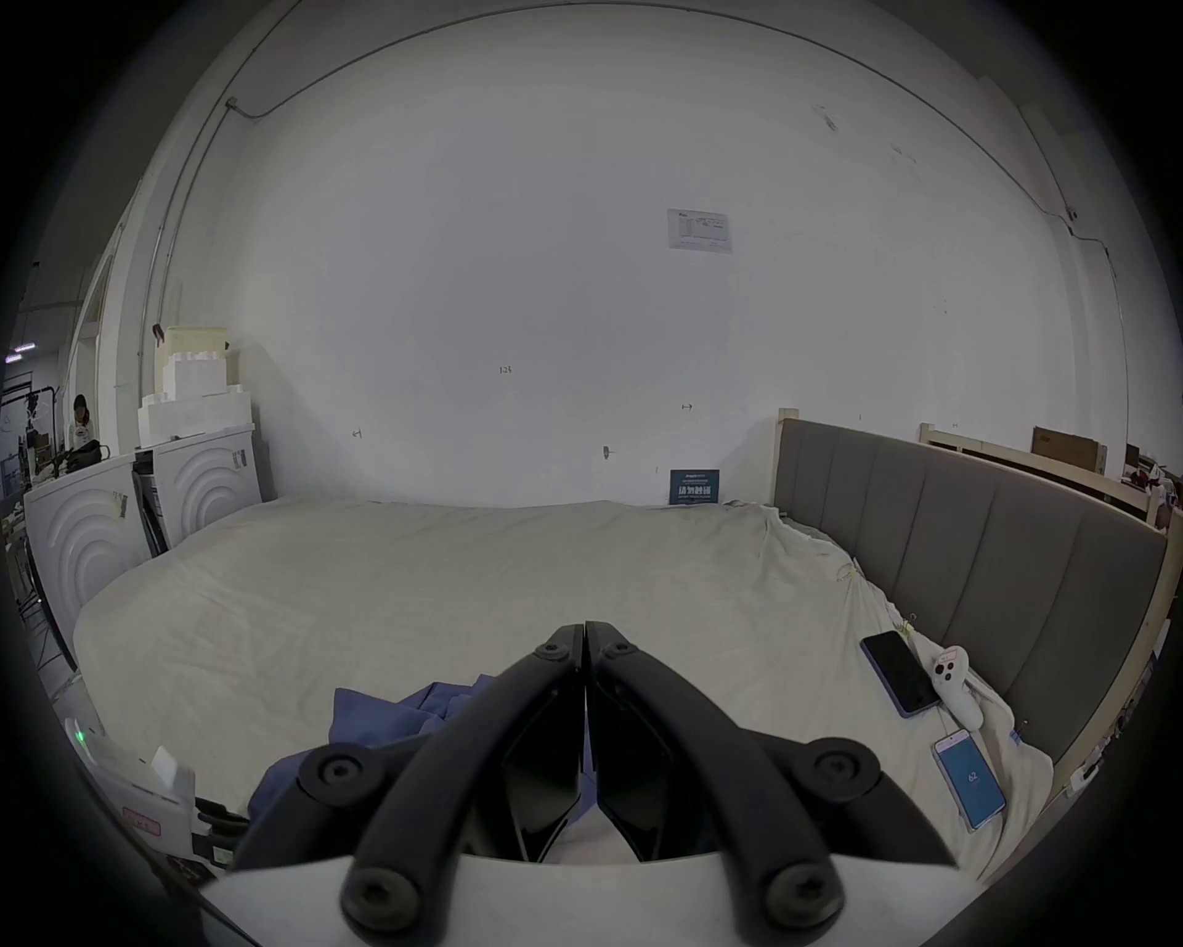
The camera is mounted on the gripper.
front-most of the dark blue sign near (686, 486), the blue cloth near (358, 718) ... blue cloth
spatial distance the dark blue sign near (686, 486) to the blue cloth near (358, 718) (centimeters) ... 112.0
